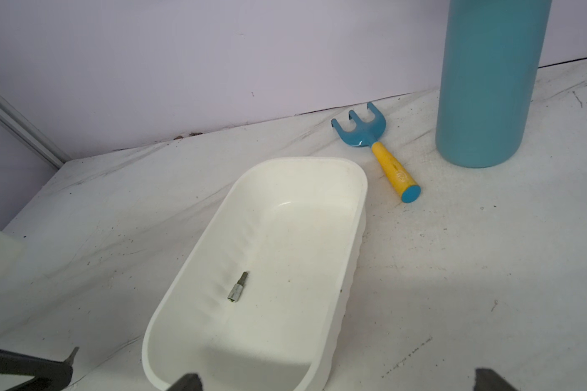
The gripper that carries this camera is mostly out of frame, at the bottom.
> left or right of the jaws: the storage box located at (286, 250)
left
> how far forward must the claw go to be level with the storage box
22.8 centimetres
